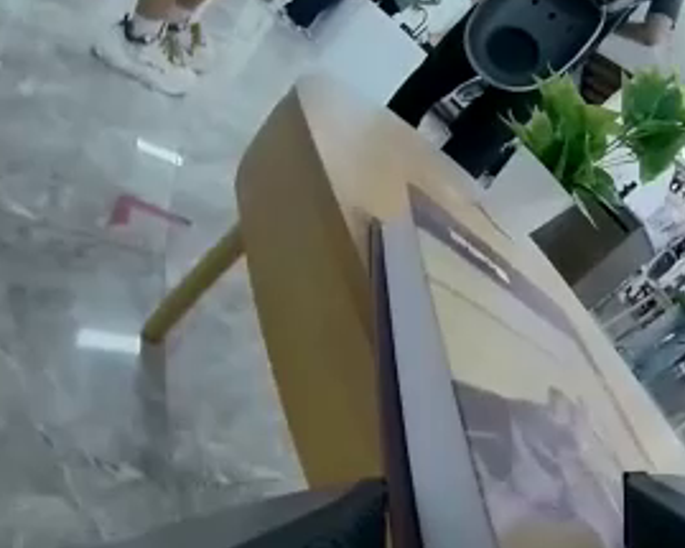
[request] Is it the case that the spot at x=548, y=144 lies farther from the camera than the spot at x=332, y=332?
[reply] Yes
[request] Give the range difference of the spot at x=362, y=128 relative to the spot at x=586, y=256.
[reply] -107 cm
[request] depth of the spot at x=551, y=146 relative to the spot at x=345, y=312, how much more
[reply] 21 cm
